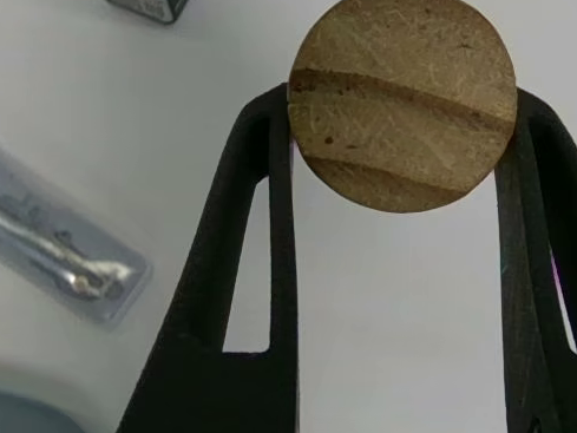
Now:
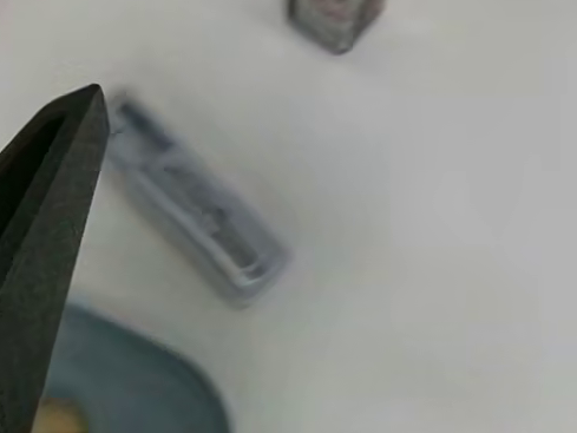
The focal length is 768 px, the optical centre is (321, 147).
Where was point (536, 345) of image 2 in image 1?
[425, 297]
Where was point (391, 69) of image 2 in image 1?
[228, 28]
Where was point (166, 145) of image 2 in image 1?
out of view
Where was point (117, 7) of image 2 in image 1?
out of view
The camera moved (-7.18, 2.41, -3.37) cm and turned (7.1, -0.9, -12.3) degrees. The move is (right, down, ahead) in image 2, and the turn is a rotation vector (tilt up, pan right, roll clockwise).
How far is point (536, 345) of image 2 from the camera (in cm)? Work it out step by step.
Match in image 1: (425, 297)
Lens distortion: small
With the camera's turn undone = (425, 297) rotated by (-7.1, 0.9, 12.3) degrees = (395, 420)
Shift in x = 395 - 536 = -141 px
Pixels from centre = 395 - 321 = 74 px
Depth = (focal length · move right - pixels from centre · move ahead) / shift = (768 · (-7.18) - 74 · (-3.37)) / (-141) = (-5514.24 - (-249.38)) / (-141) = -5264.86 / (-141) = 37.3 cm
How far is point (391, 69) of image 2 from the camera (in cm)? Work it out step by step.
Match in image 1: (228, 28)
Lens distortion: small
With the camera's turn undone = (228, 28) rotated by (-7.1, 0.9, 12.3) degrees = (258, 108)
Shift in x = 258 - 391 = -133 px
Pixels from centre = 258 - 321 = -63 px
Depth = (focal length · move right - pixels from centre · move ahead) / shift = (768 · (-7.18) - (-63) · (-3.37)) / (-133) = (-5514.24 - 212.31) / (-133) = -5726.55 / (-133) = 43.1 cm
